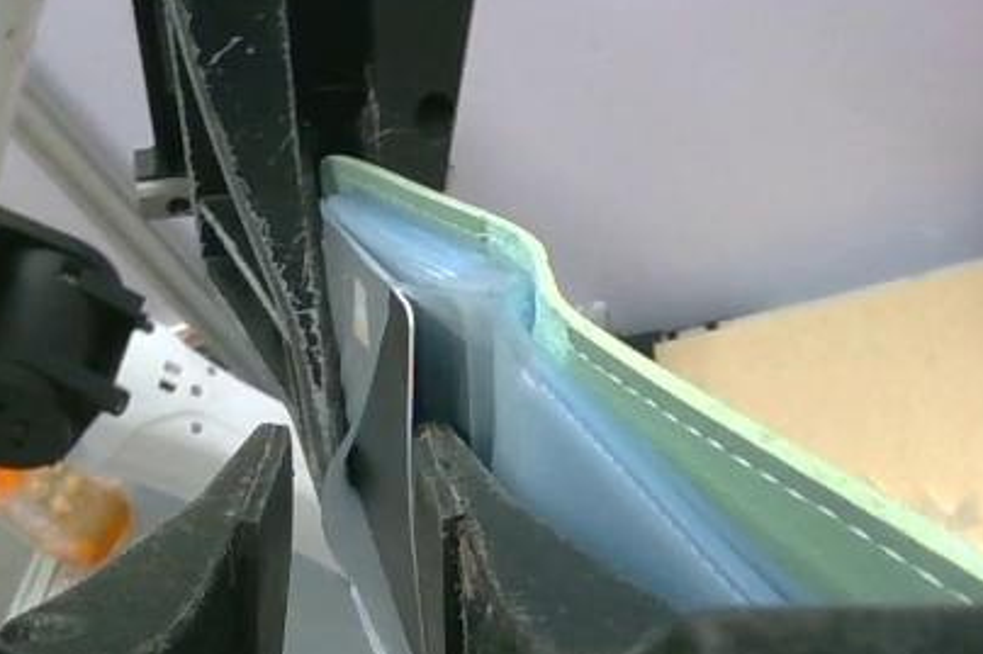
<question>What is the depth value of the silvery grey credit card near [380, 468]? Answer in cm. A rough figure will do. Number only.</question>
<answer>17</answer>
